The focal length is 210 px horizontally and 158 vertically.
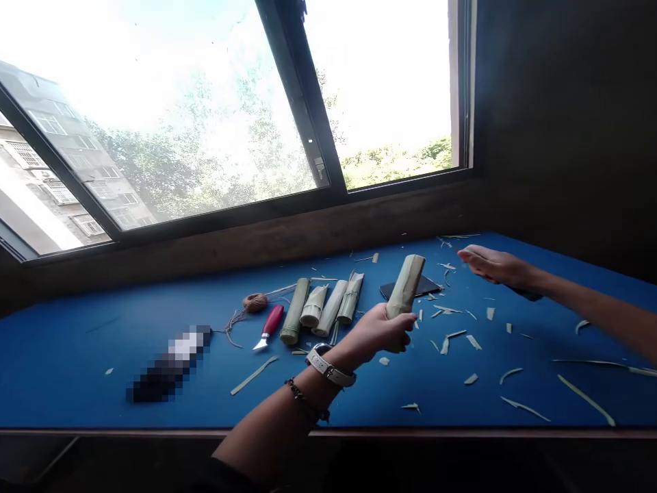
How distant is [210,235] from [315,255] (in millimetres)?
438

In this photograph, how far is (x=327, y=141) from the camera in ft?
2.158

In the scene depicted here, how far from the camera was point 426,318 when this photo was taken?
1.340 feet

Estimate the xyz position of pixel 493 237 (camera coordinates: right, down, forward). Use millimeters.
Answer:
(509, -39, 723)

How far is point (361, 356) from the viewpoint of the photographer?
25.1 cm

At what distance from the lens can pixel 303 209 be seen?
0.759 metres

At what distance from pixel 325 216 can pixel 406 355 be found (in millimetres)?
581

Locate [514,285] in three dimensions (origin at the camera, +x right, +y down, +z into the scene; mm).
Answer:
(246, 68, 312)

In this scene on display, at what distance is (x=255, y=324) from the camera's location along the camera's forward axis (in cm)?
48.3

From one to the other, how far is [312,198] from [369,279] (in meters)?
0.411

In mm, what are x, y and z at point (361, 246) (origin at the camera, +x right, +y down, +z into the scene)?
(118, -1, 813)

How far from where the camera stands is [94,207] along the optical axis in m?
0.778

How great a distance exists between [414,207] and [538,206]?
35.4cm

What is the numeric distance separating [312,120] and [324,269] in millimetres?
599

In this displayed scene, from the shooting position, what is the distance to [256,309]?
0.530 m

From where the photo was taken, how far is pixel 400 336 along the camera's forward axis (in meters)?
0.271

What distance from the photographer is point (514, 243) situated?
2.235 ft
